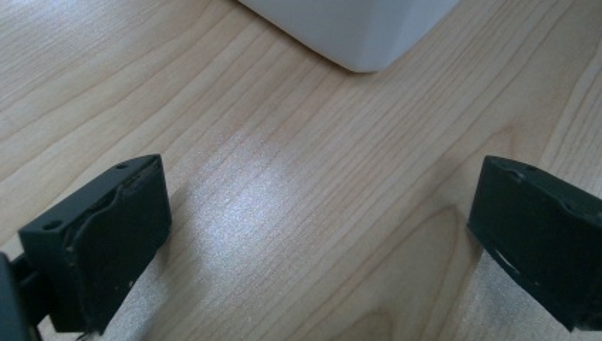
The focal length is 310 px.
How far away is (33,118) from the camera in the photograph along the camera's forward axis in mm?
110

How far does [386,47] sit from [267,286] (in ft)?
0.277

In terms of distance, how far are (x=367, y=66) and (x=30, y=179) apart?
0.395 ft

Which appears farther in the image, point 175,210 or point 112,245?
point 175,210

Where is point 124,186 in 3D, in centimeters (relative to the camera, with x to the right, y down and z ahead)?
(-4.0, 0.4, 6.8)

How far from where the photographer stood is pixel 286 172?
10.5 cm

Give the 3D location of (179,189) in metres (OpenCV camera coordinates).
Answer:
(-0.040, 0.006, 0.101)

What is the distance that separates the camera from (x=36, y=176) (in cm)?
10.1

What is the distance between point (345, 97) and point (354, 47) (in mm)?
19

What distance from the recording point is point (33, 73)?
0.117m

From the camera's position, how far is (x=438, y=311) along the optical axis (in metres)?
0.089

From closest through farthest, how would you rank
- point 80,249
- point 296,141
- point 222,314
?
point 80,249
point 222,314
point 296,141

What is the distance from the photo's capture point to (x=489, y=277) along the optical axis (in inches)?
3.68

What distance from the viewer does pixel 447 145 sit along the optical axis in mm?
111

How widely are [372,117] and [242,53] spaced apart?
0.058m

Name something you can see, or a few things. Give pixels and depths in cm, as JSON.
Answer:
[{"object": "box", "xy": [362, 31], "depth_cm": 9.7}]

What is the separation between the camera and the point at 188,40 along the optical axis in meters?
0.126

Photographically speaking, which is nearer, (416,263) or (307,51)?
(416,263)
